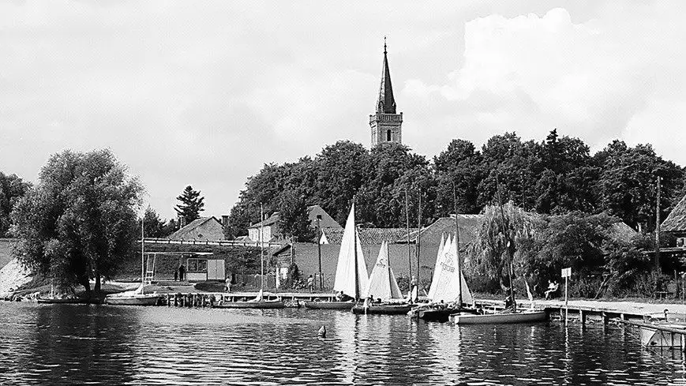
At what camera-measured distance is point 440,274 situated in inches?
2704

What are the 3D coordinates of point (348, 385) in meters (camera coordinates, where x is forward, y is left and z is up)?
(34.22, -0.19, -6.52)

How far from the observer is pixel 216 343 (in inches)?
1934

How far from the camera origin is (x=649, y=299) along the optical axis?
67062mm

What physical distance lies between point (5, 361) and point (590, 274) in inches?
1853

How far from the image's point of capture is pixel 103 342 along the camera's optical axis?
50.2 m

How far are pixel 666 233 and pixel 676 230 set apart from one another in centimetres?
258

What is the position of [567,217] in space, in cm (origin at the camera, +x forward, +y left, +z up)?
(7612, -1689, -184)

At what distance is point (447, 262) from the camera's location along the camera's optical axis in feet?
220

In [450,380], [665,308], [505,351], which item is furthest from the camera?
[665,308]

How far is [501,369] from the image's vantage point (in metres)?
38.7

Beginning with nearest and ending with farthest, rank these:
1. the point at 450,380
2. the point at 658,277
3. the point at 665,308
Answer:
the point at 450,380
the point at 665,308
the point at 658,277

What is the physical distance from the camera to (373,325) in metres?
62.3

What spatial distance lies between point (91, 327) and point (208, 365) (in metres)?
22.0

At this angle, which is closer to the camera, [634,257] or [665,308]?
[665,308]

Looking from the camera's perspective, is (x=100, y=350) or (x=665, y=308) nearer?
(x=100, y=350)

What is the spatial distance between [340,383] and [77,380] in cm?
923

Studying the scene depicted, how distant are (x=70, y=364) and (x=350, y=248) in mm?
38260

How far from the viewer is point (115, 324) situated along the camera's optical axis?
62.5 meters

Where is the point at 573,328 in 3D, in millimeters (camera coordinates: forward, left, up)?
(56625, -12915, -7608)

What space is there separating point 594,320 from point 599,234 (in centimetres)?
1673

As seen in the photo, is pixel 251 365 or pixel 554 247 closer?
pixel 251 365

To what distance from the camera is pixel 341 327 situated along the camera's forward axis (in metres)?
60.1
